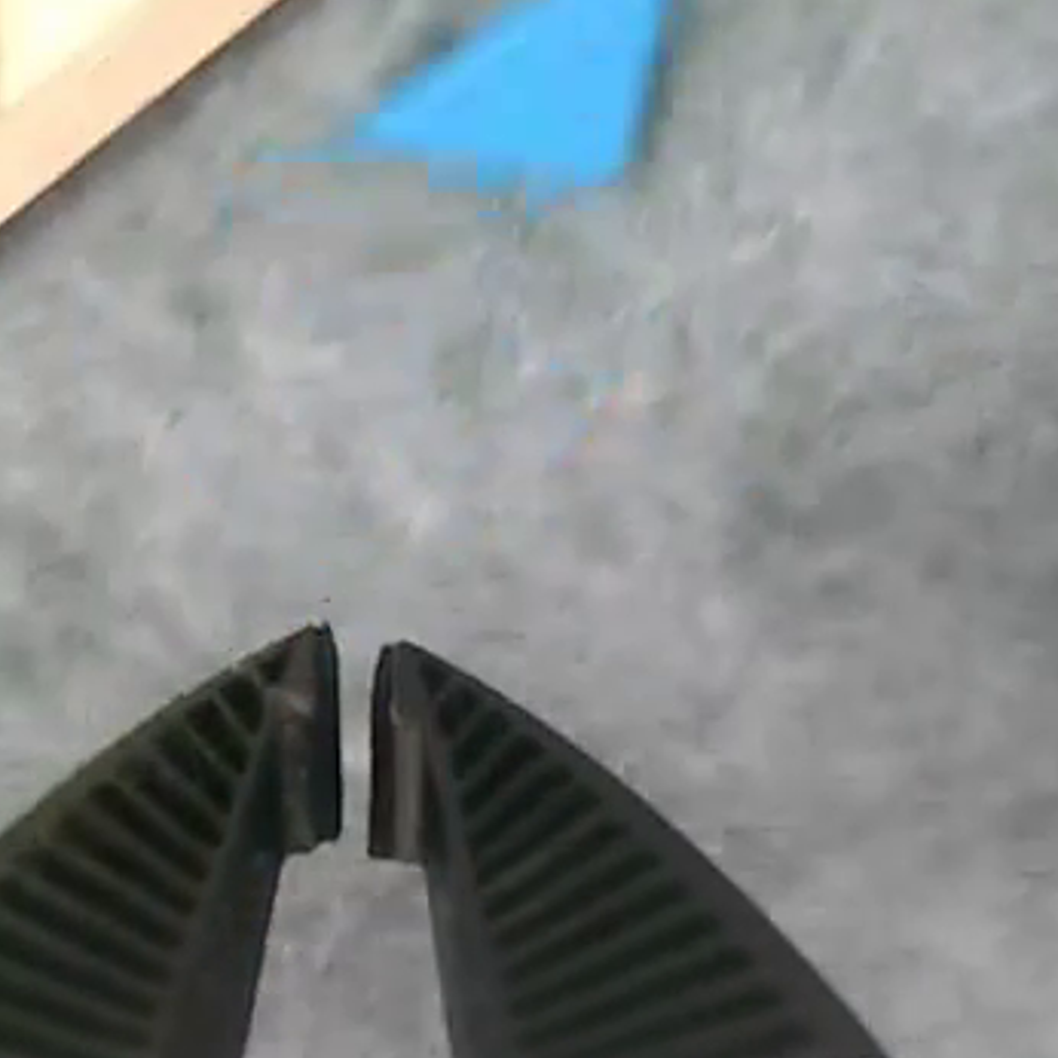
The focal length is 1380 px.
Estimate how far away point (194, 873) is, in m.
0.095
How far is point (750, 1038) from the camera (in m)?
0.083
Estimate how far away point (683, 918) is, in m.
0.093
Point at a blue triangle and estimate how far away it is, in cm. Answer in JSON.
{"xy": [521, 87], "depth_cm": 17.4}
